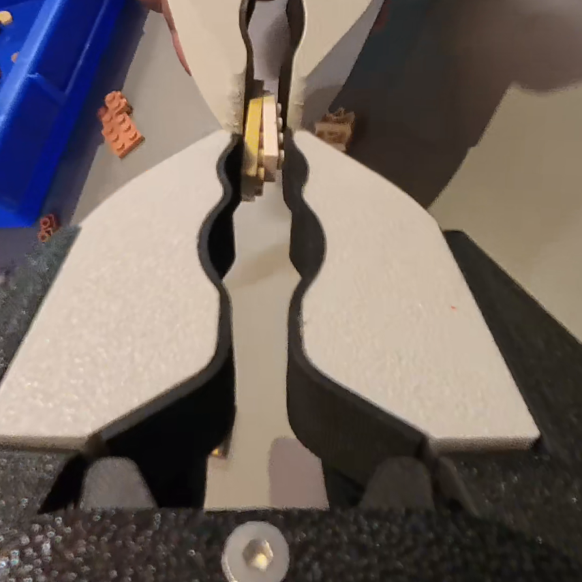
Prompt: Is the orange brick seen at (122, 125) more remote from the camera than the point at (473, 406)? (yes/no)
Response: yes

Prompt: is the point at (163, 519) further away than 31 mm from cam
(yes/no)
Response: yes

Prompt: Which of these is closer to the viewer: the point at (103, 43) or the point at (246, 173)?
Response: The point at (246, 173) is in front.

